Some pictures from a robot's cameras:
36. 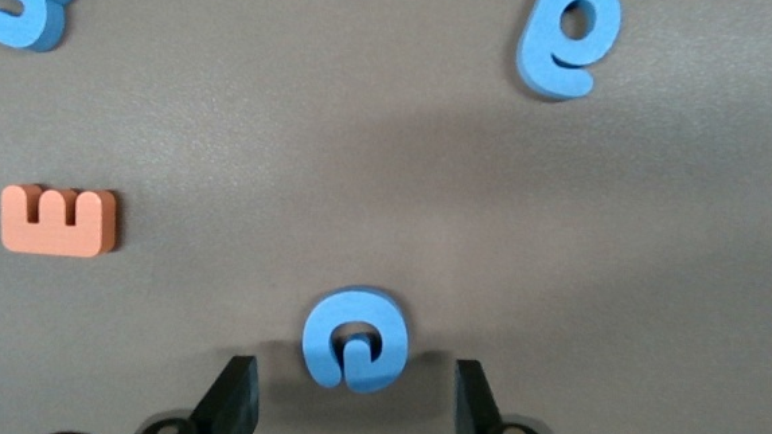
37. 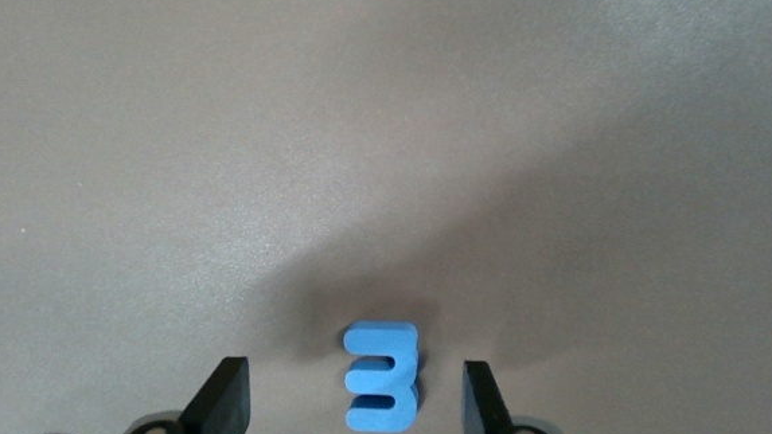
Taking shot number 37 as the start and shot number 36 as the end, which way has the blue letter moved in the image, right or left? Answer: right
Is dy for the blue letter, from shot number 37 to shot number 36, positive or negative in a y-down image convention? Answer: negative
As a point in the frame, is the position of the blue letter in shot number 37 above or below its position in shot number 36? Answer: below
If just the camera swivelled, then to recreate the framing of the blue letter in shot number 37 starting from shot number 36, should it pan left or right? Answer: right
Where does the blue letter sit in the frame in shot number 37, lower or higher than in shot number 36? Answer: lower
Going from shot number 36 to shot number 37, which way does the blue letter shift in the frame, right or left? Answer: left
